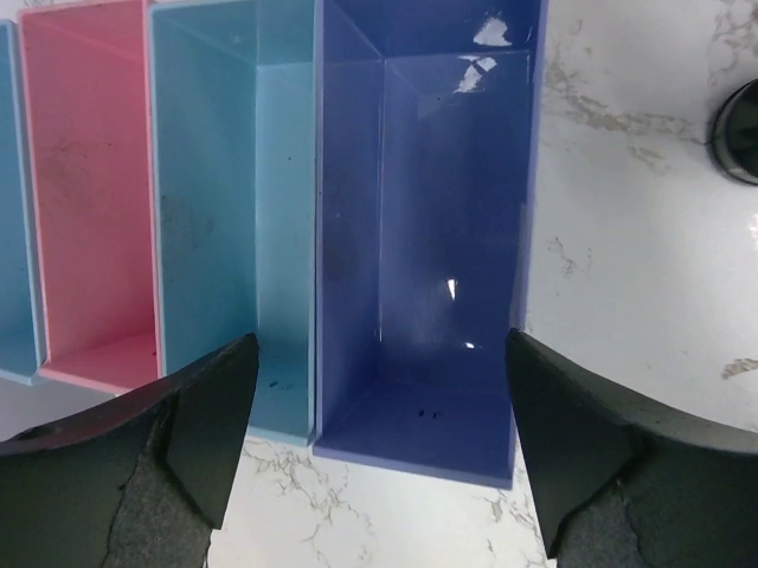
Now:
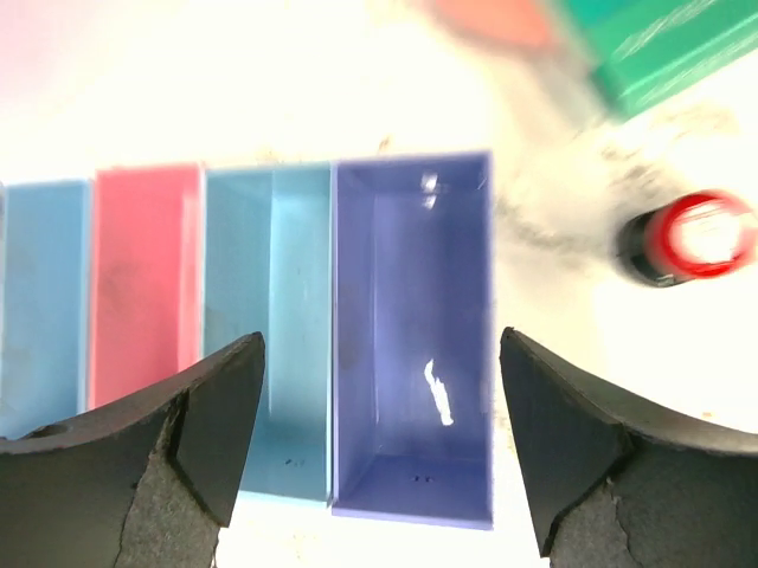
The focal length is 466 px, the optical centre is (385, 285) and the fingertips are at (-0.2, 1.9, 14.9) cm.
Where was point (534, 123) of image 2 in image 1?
out of view
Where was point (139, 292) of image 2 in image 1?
[94, 176]
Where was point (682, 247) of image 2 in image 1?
out of view
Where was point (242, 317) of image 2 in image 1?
[215, 211]
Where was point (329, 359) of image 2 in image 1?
[312, 271]
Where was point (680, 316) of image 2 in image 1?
out of view
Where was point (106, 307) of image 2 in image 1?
[50, 193]
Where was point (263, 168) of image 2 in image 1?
[232, 6]
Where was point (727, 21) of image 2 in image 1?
out of view
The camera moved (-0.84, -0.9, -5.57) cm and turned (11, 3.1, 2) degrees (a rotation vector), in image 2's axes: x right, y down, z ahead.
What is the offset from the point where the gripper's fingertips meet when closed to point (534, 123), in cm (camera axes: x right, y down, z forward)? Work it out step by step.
Same point in image 1: out of view, so can't triangulate
Depth by eye ≈ 27.1 cm
Right of the camera = (x - centre x) * depth / focal length = (534 - 385) * 27.1 / 466 = 8.7 cm
Down from the camera = (y - centre y) * depth / focal length = (123 - 285) * 27.1 / 466 = -9.4 cm
Offset = (right, down, depth) - fingertips = (8.7, -9.4, 27.1) - (-0.2, 1.9, 14.9) = (8.9, -11.3, 12.2) cm
Between the fingers? no
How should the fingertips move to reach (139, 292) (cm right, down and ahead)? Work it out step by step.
Same point in image 1: (94, 176)
Lens distortion: small
With the camera's turn undone = (94, 176) rotated by (-11, -3.1, -2) degrees = (63, 276)
Parallax in x = 63 - 139 = -76 px
Pixels from centre = 63 - 385 = -322 px
Depth = (focal length * move right - pixels from centre * move ahead) / parallax = (466 * (-0.84) - (-322) * (-5.57)) / (-76) = (-391.44 - 1793.54) / (-76) = -2184.98 / (-76) = 28.7 cm
Right of the camera ≈ -15.3 cm
Down from the camera ≈ 0.4 cm
Offset = (right, down, depth) - fingertips = (-15.3, 0.4, 28.7) - (-0.2, 1.9, 14.9) = (-15.1, -1.5, 13.8) cm
Between the fingers? no
